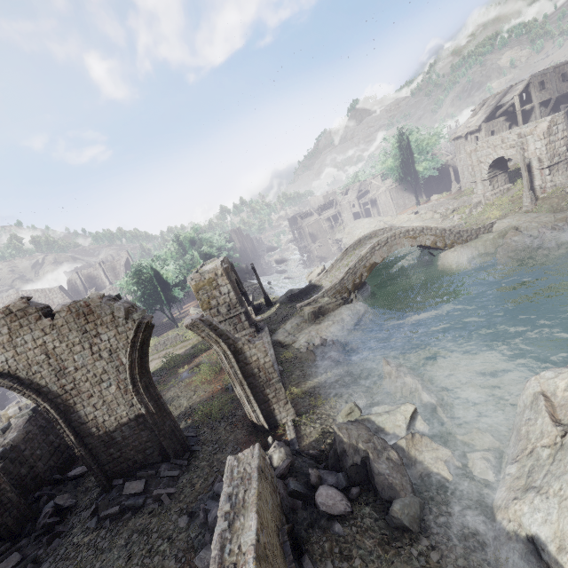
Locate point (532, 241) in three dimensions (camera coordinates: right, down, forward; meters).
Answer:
(18.37, -3.12, 21.03)

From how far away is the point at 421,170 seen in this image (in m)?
46.7

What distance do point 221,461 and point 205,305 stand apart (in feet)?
38.6

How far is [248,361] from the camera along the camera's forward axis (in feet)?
35.7

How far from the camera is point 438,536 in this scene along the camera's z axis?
22.0 feet

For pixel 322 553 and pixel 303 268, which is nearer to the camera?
pixel 322 553

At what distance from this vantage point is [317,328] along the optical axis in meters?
20.3

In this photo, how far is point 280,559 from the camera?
5707 mm

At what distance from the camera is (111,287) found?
47.8 metres

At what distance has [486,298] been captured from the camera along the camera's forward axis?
18.7 m

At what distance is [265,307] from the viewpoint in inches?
1168

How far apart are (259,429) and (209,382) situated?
6392 millimetres

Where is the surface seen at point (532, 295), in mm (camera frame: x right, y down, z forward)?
(14819, 660, 16906)

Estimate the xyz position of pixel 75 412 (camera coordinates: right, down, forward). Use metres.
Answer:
(-7.17, 4.42, 9.78)

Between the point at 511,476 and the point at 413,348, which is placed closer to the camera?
the point at 511,476

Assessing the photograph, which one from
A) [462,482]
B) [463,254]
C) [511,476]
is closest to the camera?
[511,476]

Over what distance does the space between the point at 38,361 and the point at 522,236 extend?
30.6 meters

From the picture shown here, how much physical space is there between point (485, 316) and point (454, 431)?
32.0ft

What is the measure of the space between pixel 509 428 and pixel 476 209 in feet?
92.2

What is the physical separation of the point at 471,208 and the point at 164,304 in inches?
1424

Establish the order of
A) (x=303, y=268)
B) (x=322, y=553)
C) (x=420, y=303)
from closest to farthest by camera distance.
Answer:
(x=322, y=553) → (x=420, y=303) → (x=303, y=268)

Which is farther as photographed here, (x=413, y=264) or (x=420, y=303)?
(x=413, y=264)

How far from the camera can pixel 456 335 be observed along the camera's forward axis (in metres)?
16.5
